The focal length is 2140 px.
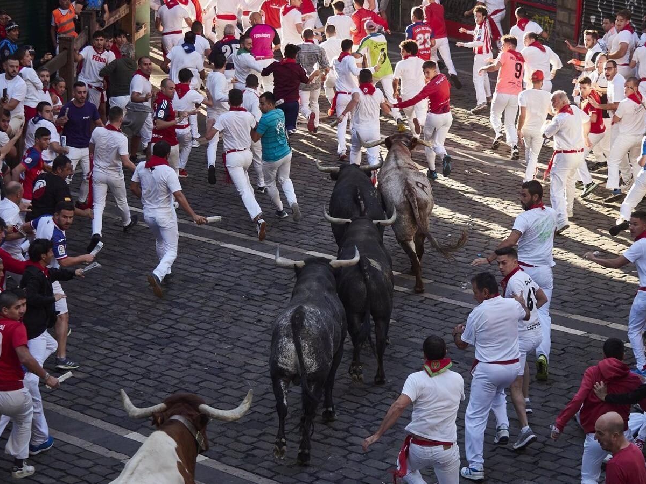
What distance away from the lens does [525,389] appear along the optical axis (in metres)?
23.1

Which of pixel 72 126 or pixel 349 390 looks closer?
pixel 349 390

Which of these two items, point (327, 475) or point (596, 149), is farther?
point (596, 149)

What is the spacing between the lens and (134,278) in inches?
1205

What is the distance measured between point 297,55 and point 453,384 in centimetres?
2395

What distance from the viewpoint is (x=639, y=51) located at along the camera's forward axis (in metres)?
42.3

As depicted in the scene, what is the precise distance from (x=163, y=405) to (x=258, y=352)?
28.3ft

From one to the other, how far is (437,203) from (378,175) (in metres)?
4.48

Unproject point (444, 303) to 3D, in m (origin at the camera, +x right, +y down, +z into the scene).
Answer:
(1.66, 0.85, 29.30)

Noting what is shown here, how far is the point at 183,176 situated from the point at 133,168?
24.9 ft

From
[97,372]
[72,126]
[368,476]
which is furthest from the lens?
[72,126]

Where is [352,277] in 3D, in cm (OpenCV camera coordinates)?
(35, 42, 2495)

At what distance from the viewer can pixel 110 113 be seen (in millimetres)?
32013

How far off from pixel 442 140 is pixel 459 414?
51.5 ft

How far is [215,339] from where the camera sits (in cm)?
2709

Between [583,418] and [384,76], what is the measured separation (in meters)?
24.4

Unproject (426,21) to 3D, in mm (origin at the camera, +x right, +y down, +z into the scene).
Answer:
(2360, -5022, 48685)

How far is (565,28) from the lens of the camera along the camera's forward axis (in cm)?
5350

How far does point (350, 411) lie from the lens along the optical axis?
23826 mm

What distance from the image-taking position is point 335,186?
31189mm

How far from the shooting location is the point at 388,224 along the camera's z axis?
28395mm

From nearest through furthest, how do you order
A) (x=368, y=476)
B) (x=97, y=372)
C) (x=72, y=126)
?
(x=368, y=476)
(x=97, y=372)
(x=72, y=126)

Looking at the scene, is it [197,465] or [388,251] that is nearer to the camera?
[197,465]
